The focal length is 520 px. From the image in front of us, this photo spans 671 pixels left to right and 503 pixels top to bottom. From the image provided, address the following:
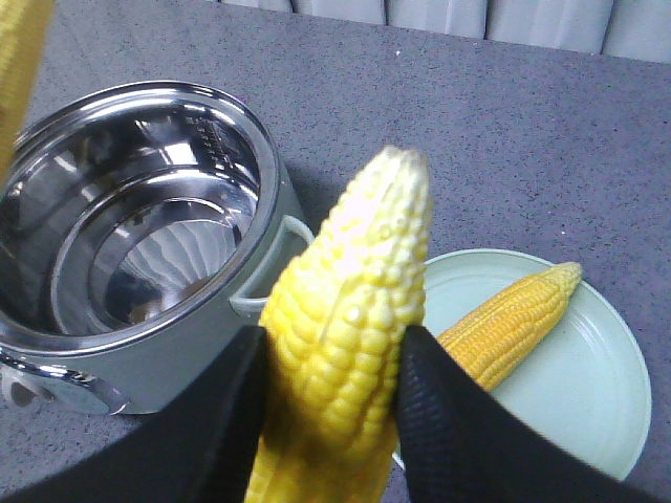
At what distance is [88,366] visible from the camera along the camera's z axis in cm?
31.6

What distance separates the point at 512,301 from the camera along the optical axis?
380mm

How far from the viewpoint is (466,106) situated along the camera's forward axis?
567mm

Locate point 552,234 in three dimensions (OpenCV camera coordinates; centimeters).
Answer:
(19.3, 0.0, 46.4)

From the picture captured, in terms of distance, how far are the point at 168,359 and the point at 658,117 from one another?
0.508 meters

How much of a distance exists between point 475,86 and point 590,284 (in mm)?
263

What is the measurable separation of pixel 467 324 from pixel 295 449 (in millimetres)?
283

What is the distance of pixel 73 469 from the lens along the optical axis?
0.210 feet

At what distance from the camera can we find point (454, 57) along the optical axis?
0.615 m

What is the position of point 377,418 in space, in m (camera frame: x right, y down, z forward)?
(0.010, 0.042, 0.118)

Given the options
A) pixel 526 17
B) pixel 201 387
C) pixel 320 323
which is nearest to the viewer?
pixel 201 387

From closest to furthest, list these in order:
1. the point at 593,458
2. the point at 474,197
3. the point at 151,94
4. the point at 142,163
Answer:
1. the point at 593,458
2. the point at 151,94
3. the point at 142,163
4. the point at 474,197

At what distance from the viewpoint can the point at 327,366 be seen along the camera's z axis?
0.113m

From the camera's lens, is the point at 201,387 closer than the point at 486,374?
Yes

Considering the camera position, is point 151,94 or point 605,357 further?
point 151,94

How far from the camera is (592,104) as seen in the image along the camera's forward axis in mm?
542

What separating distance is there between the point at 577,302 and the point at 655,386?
0.259 feet

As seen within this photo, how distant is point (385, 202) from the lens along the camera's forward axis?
0.117 metres

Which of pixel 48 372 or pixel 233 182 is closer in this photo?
pixel 48 372

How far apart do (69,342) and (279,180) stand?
6.57 inches

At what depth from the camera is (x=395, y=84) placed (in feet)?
1.976

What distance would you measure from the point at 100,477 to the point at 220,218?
41.6 centimetres

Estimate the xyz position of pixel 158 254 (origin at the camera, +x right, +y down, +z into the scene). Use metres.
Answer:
(-0.159, 0.018, 0.472)
